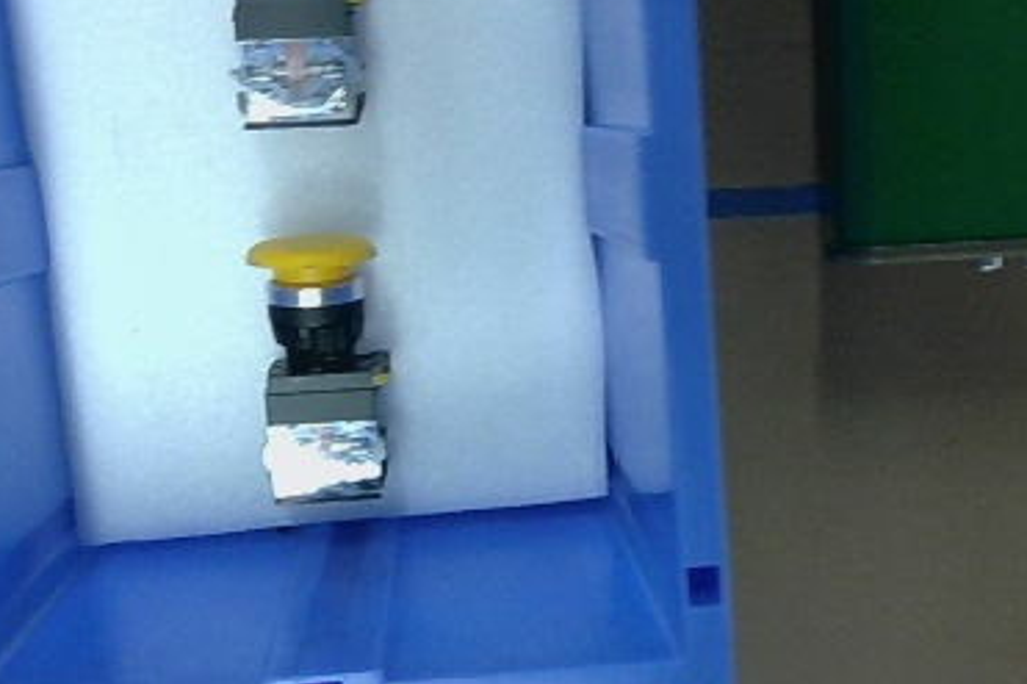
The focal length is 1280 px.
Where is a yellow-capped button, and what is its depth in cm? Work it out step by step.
Position in the image: (300, 258)
Edge pixels: (253, 265), (374, 255)
Apparent size = sqrt((374 - 253)^2 + (265 - 255)^2) = 121 px
True size: about 3.5 cm
Distance from the camera = focal length * true size / apparent size = 1280 * 3.5 / 121 = 37.0 cm
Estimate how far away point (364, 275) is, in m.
0.403
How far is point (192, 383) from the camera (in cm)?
40.7
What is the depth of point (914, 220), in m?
0.368
